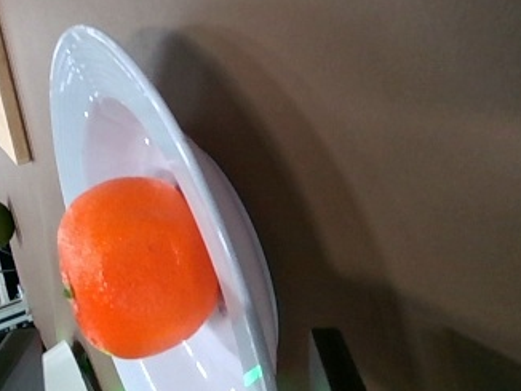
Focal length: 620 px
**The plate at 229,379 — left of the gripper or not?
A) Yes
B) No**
B) No

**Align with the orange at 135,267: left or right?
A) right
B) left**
B) left

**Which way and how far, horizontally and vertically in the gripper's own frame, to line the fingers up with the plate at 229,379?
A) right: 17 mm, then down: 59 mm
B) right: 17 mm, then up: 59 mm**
A) right: 17 mm, then down: 59 mm

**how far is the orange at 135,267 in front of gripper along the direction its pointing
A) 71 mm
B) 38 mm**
A) 71 mm

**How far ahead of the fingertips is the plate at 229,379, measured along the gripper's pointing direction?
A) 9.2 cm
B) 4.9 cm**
A) 9.2 cm

